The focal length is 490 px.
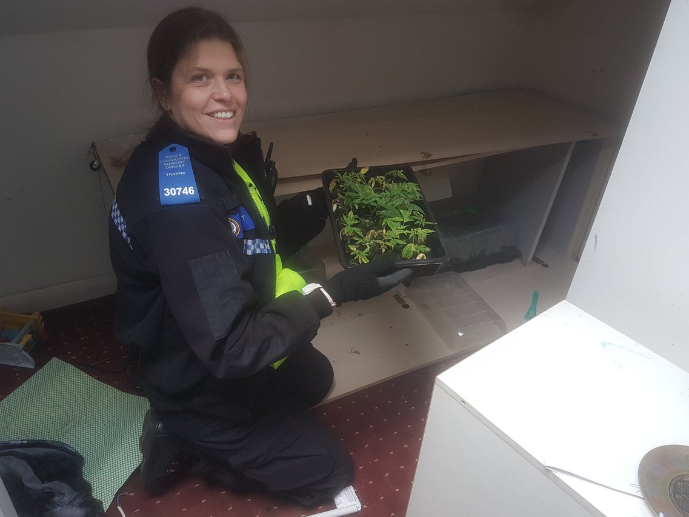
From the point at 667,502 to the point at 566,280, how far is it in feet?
5.80

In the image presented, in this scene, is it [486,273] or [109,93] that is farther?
[486,273]

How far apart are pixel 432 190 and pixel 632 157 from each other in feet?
3.90

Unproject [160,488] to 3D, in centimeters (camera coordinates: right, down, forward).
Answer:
(-52, 65, 139)

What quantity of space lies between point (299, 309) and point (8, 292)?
1.39 meters

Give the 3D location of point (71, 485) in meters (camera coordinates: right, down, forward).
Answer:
(-0.74, 0.61, 1.33)

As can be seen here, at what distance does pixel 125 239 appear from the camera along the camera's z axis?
1.01 meters

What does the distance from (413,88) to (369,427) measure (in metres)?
1.40

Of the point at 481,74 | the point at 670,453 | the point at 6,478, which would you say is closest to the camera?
the point at 670,453

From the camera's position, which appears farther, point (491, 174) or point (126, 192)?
point (491, 174)

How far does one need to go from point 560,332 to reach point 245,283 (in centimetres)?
58

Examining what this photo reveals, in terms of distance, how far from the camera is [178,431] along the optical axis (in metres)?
1.26

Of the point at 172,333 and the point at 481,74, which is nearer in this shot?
the point at 172,333

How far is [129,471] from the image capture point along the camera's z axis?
143cm

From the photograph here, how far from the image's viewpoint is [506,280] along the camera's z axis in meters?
2.23

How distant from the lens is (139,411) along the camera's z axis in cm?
159

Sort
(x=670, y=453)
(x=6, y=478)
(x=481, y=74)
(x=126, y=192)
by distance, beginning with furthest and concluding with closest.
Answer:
(x=481, y=74)
(x=6, y=478)
(x=126, y=192)
(x=670, y=453)

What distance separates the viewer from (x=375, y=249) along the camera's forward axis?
1.32 m

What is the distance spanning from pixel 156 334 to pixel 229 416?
0.29 m

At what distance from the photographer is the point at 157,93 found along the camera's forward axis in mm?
1047

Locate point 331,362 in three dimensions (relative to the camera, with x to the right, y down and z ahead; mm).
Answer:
(-48, 372, 1757)

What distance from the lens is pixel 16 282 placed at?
1837mm

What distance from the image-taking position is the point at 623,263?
0.81 meters
